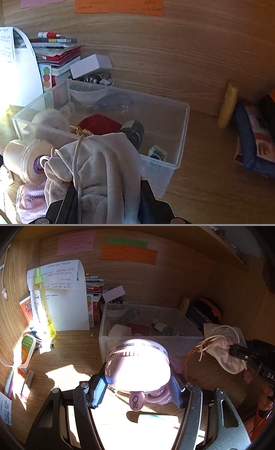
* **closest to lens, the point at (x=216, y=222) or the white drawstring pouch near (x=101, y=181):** The white drawstring pouch near (x=101, y=181).
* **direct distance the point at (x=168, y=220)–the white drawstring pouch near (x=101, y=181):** 5 cm.
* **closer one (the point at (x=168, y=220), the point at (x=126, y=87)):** The point at (x=168, y=220).
